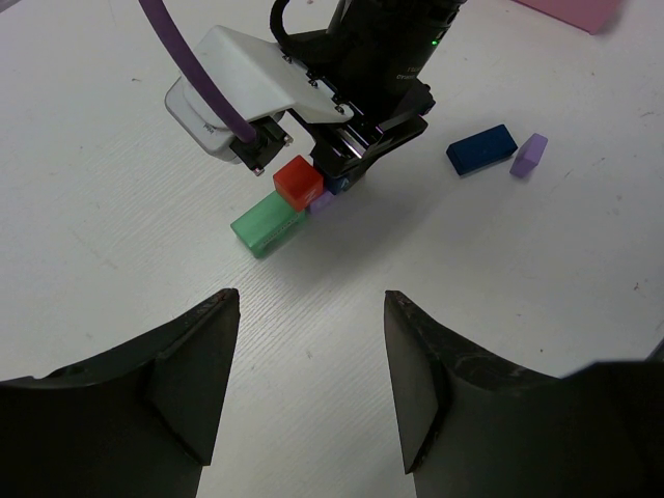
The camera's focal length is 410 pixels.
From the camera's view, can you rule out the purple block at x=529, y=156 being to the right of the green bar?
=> no
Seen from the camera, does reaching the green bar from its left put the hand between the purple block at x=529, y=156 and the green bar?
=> no
